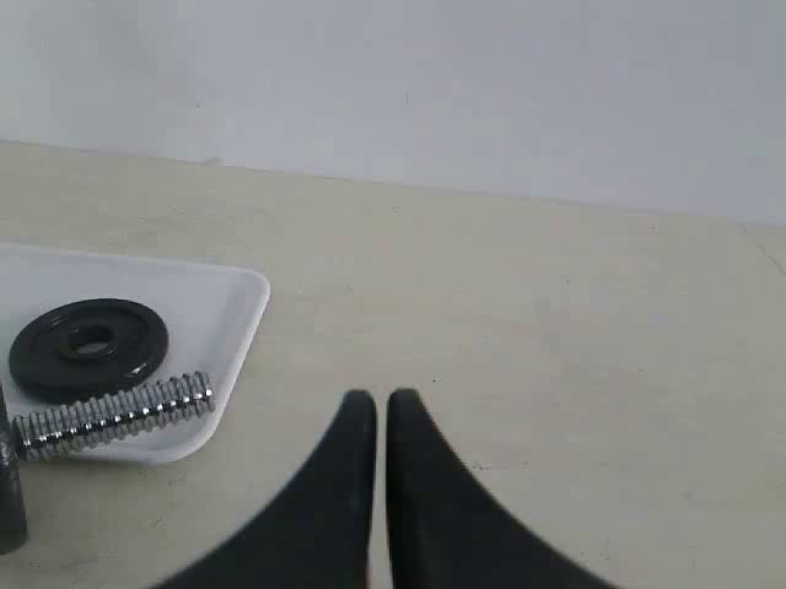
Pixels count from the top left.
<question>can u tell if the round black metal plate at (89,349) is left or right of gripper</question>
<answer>left</answer>
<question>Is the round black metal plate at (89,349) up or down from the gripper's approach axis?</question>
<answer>down</answer>
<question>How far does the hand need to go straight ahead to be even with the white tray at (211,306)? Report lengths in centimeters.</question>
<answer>roughly 31.9 cm</answer>
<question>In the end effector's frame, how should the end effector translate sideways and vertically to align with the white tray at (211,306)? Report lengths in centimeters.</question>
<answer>left: 13.1 cm / down: 11.4 cm</answer>
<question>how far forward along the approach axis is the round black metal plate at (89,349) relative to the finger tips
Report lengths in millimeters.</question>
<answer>roughly 258 mm</answer>
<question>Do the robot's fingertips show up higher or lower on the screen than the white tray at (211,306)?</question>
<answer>lower</answer>
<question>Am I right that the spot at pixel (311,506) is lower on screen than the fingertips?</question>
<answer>yes</answer>
